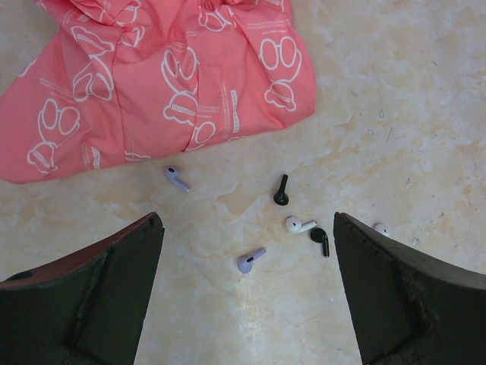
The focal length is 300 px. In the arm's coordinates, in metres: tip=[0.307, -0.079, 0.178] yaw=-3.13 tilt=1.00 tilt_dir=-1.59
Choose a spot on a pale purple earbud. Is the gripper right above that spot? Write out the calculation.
Pale purple earbud: at (251, 261)
Going straight down, the gripper lands at: (241, 221)
Gap right in the picture ≈ 0.010 m
Gap up in the picture ≈ -0.040 m
Picture right, in the arm's axes = (cos(yaw), sin(yaw)) = (cos(-3.13), sin(-3.13)) = (-1.000, -0.012)
Picture up, in the arm's axes = (-sin(yaw), cos(yaw)) = (0.012, -1.000)
Move = gap right × picture right + gap up × picture up = 0.010 × (-1.000, -0.012) + (-0.040) × (0.012, -1.000) = (-0.010, 0.040) m
Target = tip + move = (0.307, -0.079) + (-0.010, 0.040) = (0.297, -0.039) m
Length of the move = √((-0.010)² + 0.040²) = 0.041 m
Lined up (within 0.02 m)? 0.041 ≥ 0.02, so no
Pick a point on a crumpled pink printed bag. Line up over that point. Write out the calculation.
Crumpled pink printed bag: at (159, 76)
Going straight down, the gripper lands at: (241, 221)
Gap right in the picture ≈ -0.065 m
Gap up in the picture ≈ 0.109 m
Picture right, in the arm's axes = (cos(yaw), sin(yaw)) = (cos(-3.13), sin(-3.13)) = (-1.000, -0.012)
Picture up, in the arm's axes = (-sin(yaw), cos(yaw)) = (0.012, -1.000)
Move = gap right × picture right + gap up × picture up = -0.065 × (-1.000, -0.012) + 0.109 × (0.012, -1.000) = (0.066, -0.108) m
Target = tip + move = (0.307, -0.079) + (0.066, -0.108) = (0.373, -0.187) m
Length of the move = √(0.066² + (-0.108)²) = 0.127 m
Already lined up (within 0.02 m)? 0.127 ≥ 0.02, so no
